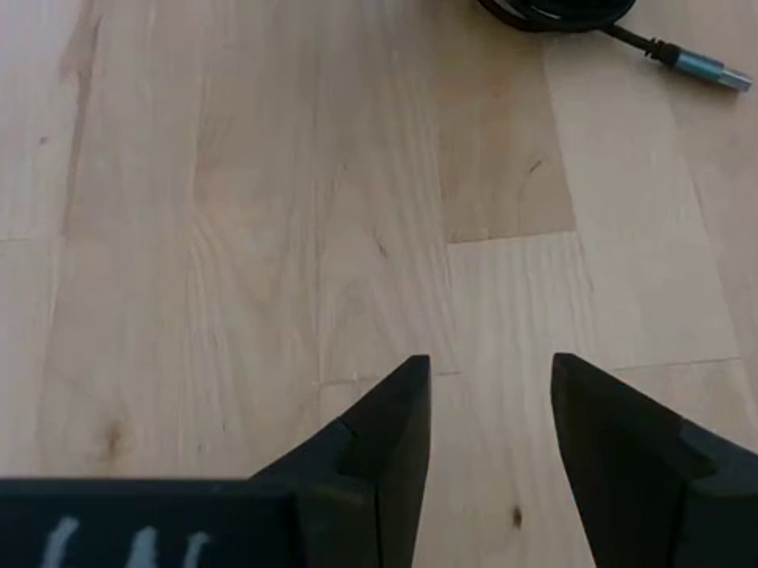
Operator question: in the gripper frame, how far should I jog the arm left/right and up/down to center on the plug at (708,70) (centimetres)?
9.2 cm to the right, 6.5 cm up.
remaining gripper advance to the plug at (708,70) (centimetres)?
Approx. 11.6 cm.
